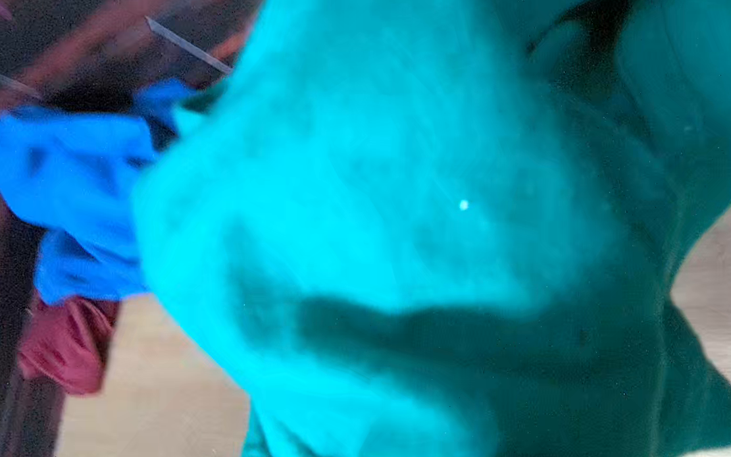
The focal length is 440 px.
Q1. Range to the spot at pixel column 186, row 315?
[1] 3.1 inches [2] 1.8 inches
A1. 1

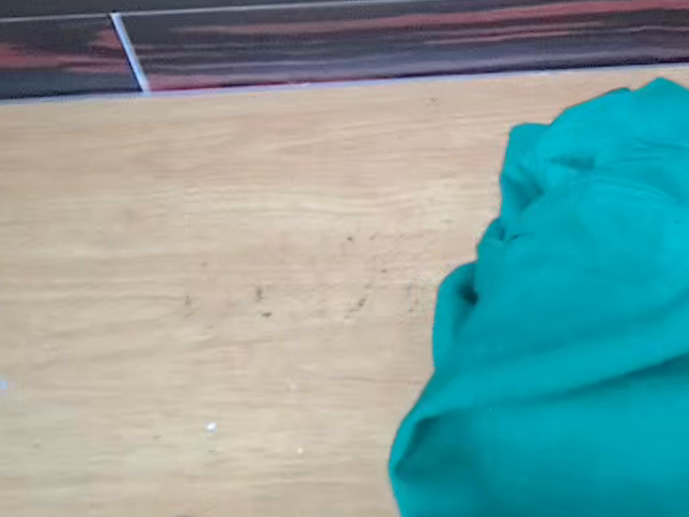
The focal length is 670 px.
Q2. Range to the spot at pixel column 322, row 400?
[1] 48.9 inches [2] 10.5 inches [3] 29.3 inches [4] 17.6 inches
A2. 2

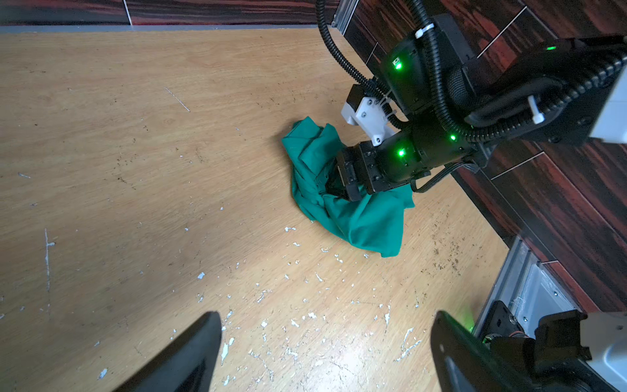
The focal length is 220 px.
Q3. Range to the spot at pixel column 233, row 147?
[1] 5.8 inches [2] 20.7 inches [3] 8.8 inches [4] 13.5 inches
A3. 4

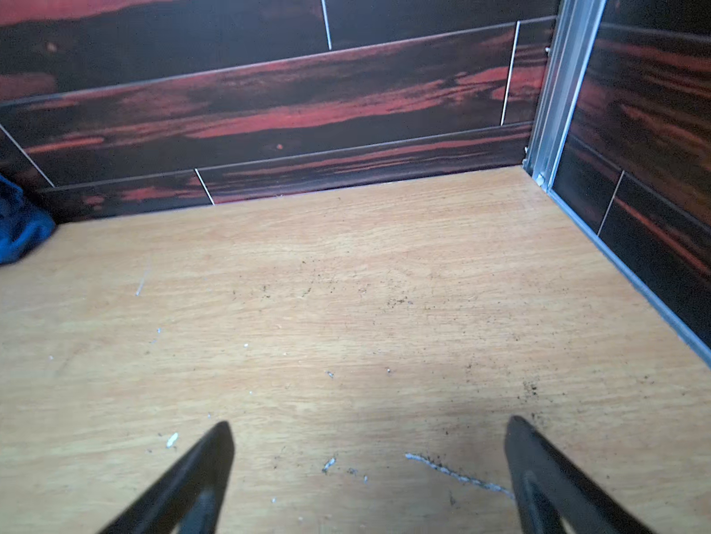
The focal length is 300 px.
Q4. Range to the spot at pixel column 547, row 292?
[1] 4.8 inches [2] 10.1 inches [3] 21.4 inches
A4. 2

